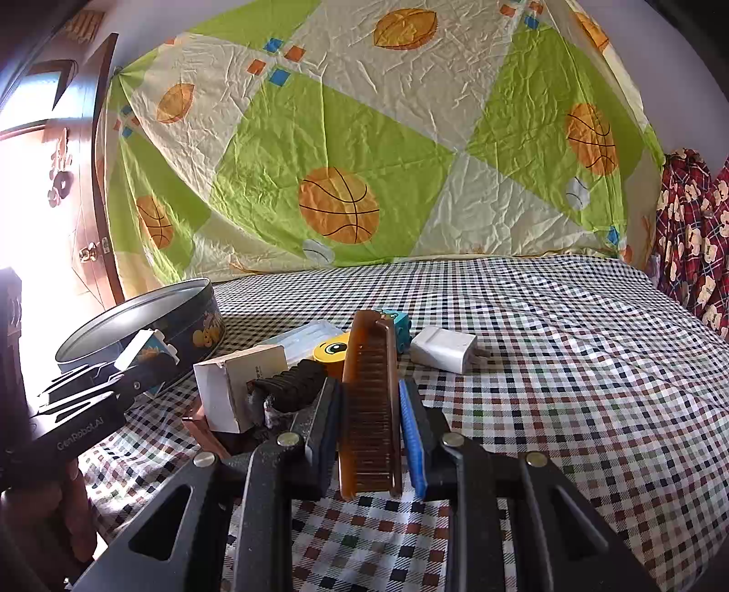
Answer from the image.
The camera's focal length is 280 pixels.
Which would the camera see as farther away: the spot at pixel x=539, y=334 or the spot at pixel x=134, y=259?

spot at pixel x=134, y=259

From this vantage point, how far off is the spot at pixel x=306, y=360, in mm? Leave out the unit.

190

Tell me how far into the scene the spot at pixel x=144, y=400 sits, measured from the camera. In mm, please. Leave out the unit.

201

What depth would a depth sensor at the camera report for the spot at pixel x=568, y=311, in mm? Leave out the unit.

274

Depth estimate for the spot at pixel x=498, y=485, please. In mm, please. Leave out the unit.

60

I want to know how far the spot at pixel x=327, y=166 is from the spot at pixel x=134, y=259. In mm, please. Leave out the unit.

665

